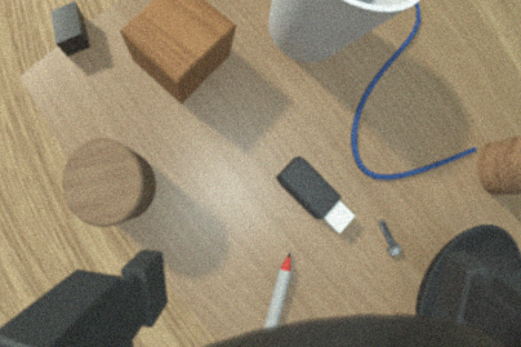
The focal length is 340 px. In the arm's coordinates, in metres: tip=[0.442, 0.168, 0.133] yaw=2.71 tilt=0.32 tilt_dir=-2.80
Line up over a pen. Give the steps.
Pen: at (279, 293)
Where the gripper would land: (254, 241)
Error right in the image: about 0.016 m
Error up in the image: about -0.035 m
Image right, in the arm's axes = (cos(yaw), sin(yaw)) = (cos(2.71), sin(2.71)) = (-0.908, 0.418)
Image up, in the arm's axes = (-sin(yaw), cos(yaw)) = (-0.418, -0.908)
Move = error right * image right + error up * image up = 0.016 * (-0.908, 0.418) + (-0.035) * (-0.418, -0.908) = (0.000, 0.038) m
New position = tip + move = (0.442, 0.168) + (0.000, 0.038) = (0.442, 0.206) m
Distance to move = sqrt(0.000^2 + 0.038^2) = 0.038 m
Lined up before the move (within 0.02 m)? 0.038 >= 0.02, so no
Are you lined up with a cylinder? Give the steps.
Cylinder: at (107, 183)
Where the gripper would land: (254, 241)
Error right in the image: about -0.087 m
Error up in the image: about 0.034 m
Image right, in the arm's axes = (cos(yaw), sin(yaw)) = (cos(2.71), sin(2.71)) = (-0.908, 0.418)
Image up, in the arm's axes = (-sin(yaw), cos(yaw)) = (-0.418, -0.908)
Move = error right * image right + error up * image up = -0.087 * (-0.908, 0.418) + 0.034 * (-0.418, -0.908) = (0.065, -0.067) m
New position = tip + move = (0.442, 0.168) + (0.065, -0.067) = (0.507, 0.101) m
Distance to move = sqrt(0.065^2 + (-0.067)^2) = 0.093 m
Lined up (within 0.02 m)? 0.093 >= 0.02, so no
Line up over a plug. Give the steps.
Plug: at (314, 194)
Where the gripper would land: (254, 241)
Error right in the image: about 0.036 m
Error up in the image: about 0.033 m
Image right, in the arm's axes = (cos(yaw), sin(yaw)) = (cos(2.71), sin(2.71)) = (-0.908, 0.418)
Image up, in the arm's axes = (-sin(yaw), cos(yaw)) = (-0.418, -0.908)
Move = error right * image right + error up * image up = 0.036 * (-0.908, 0.418) + 0.033 * (-0.418, -0.908) = (-0.046, -0.015) m
New position = tip + move = (0.442, 0.168) + (-0.046, -0.015) = (0.396, 0.153) m
Distance to move = sqrt((-0.046)^2 + (-0.015)^2) = 0.048 m
Lined up before the move (within 0.02 m)? 0.048 >= 0.02, so no
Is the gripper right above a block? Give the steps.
Block: at (179, 40)
Where the gripper would land: (254, 241)
Error right in the image: about -0.055 m
Error up in the image: about 0.118 m
Image right, in the arm's axes = (cos(yaw), sin(yaw)) = (cos(2.71), sin(2.71)) = (-0.908, 0.418)
Image up, in the arm's axes = (-sin(yaw), cos(yaw)) = (-0.418, -0.908)
Move = error right * image right + error up * image up = -0.055 * (-0.908, 0.418) + 0.118 * (-0.418, -0.908) = (0.001, -0.130) m
New position = tip + move = (0.442, 0.168) + (0.001, -0.130) = (0.443, 0.038) m
Distance to move = sqrt(0.001^2 + (-0.130)^2) = 0.130 m
Lined up (within 0.02 m)? 0.130 >= 0.02, so no
